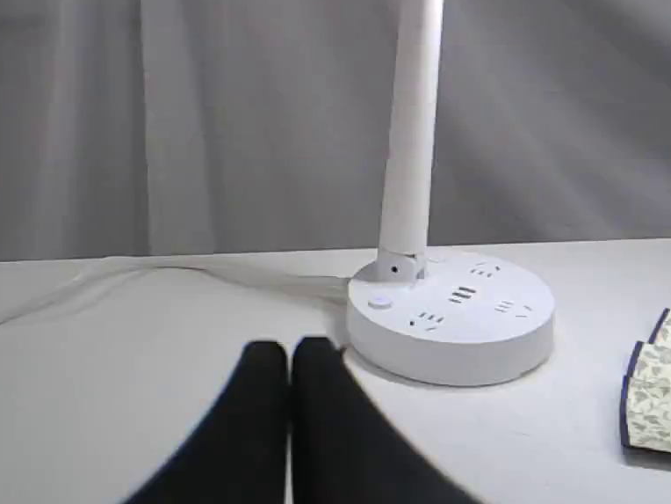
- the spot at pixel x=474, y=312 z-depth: 21.4 in.
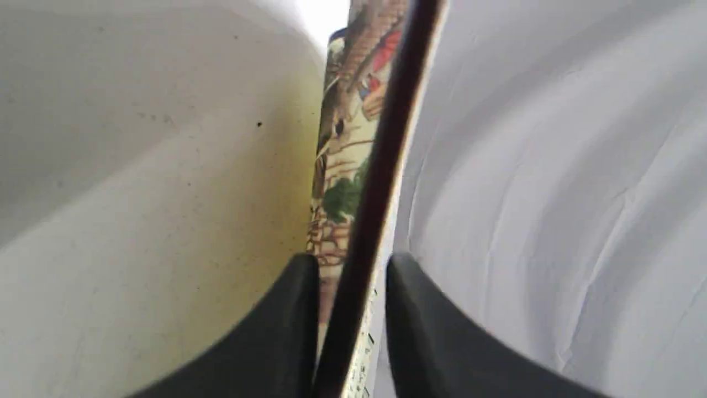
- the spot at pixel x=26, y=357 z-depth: 4.3 in.
